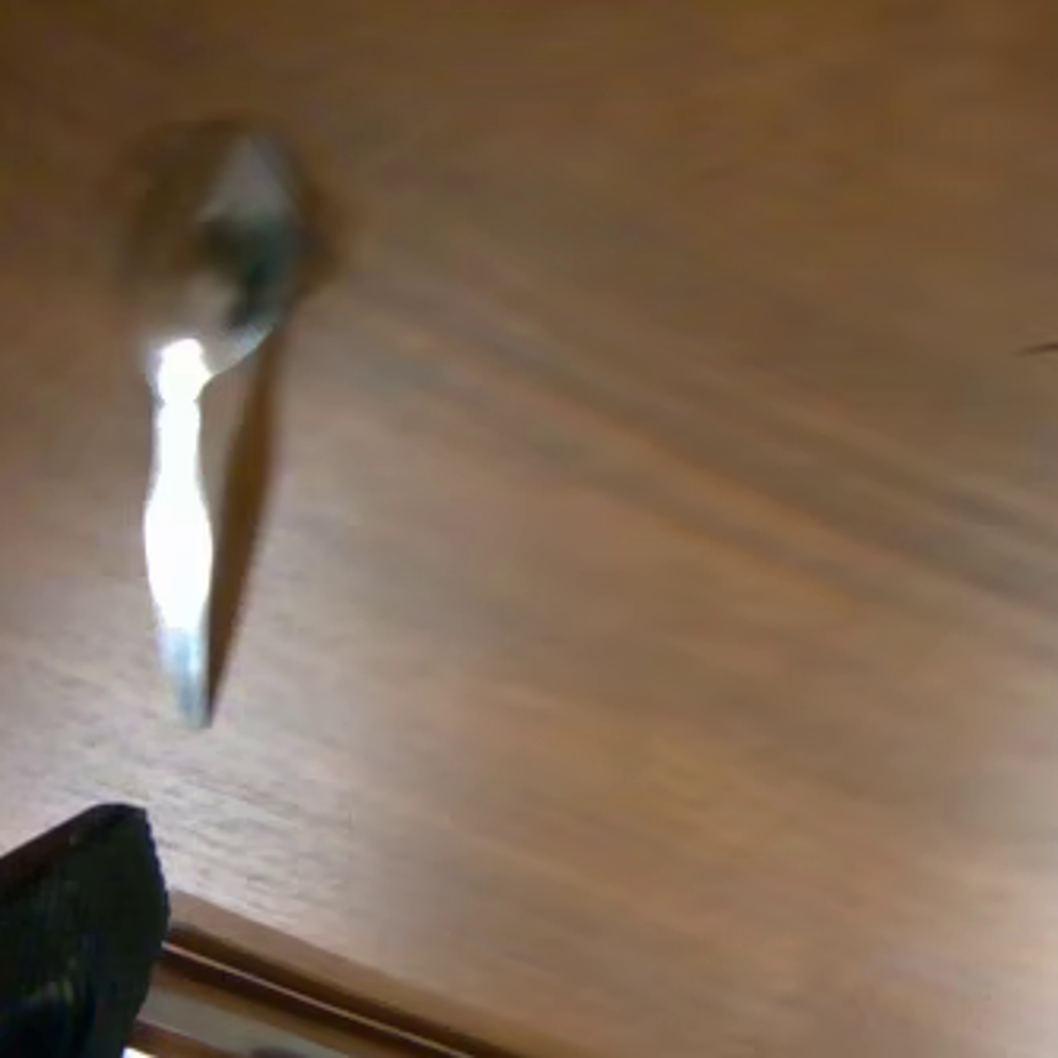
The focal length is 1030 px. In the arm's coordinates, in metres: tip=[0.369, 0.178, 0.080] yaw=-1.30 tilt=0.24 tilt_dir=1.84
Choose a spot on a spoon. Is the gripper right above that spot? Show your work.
Spoon: pixel (220, 223)
Where the gripper would land: (778, 467)
Error right in the image ≈ -0.097 m
Error up in the image ≈ 0.035 m
Image right, in the arm's axes = (cos(yaw), sin(yaw)) = (cos(-1.30), sin(-1.30)) = (0.267, -0.964)
Image up, in the arm's axes = (-sin(yaw), cos(yaw)) = (0.964, 0.267)
Move = error right · image right + error up · image up = -0.097 · (0.267, -0.964) + 0.035 · (0.964, 0.267) = (0.008, 0.103) m
Target = tip + move = (0.369, 0.178) + (0.008, 0.103) = (0.377, 0.281) m
Length of the move = √(0.008² + 0.103²) = 0.103 m
Lined up (within 0.02 m)? 0.103 ≥ 0.02, so no
